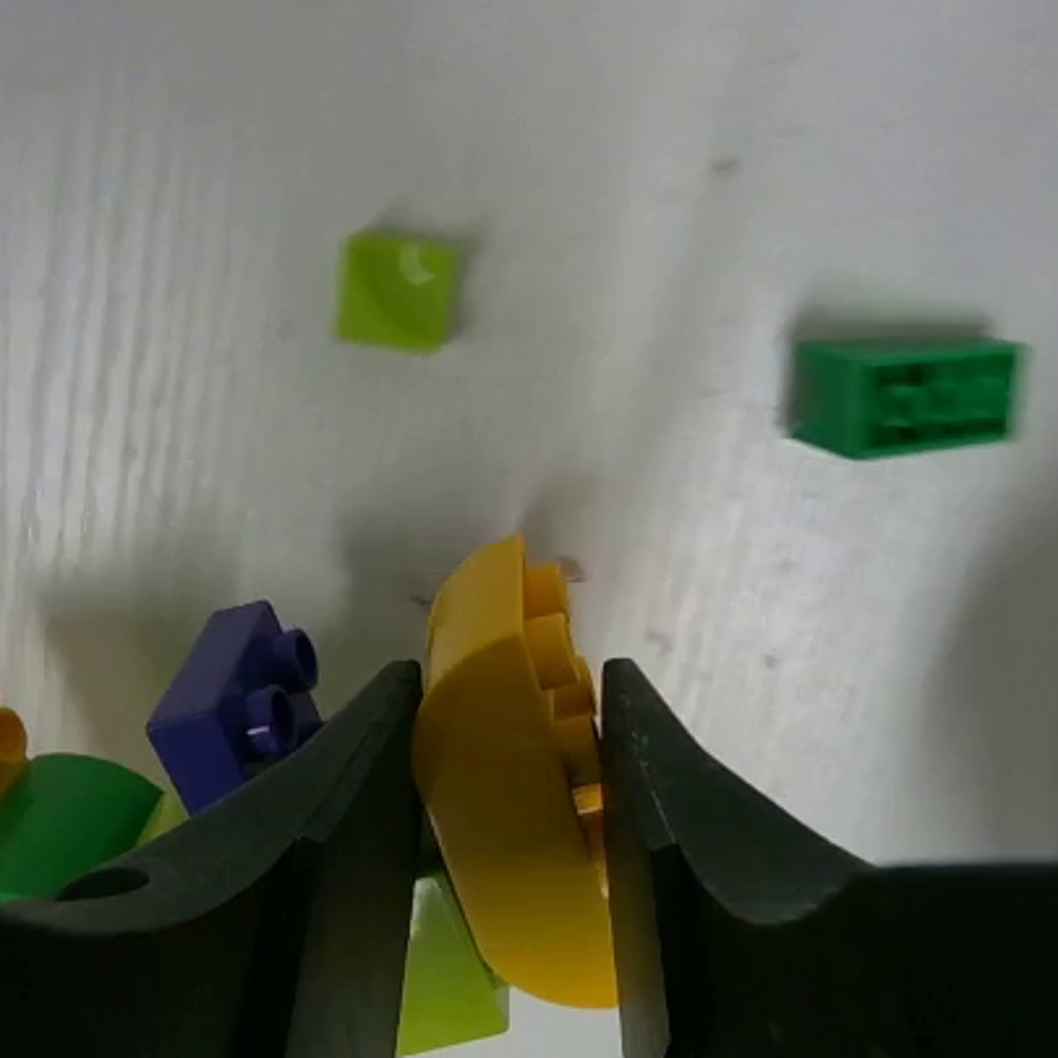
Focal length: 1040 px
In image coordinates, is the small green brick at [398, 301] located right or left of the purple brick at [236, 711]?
Right
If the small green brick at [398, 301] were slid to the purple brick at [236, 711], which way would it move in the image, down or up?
Down
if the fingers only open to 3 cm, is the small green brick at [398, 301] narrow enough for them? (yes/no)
Yes
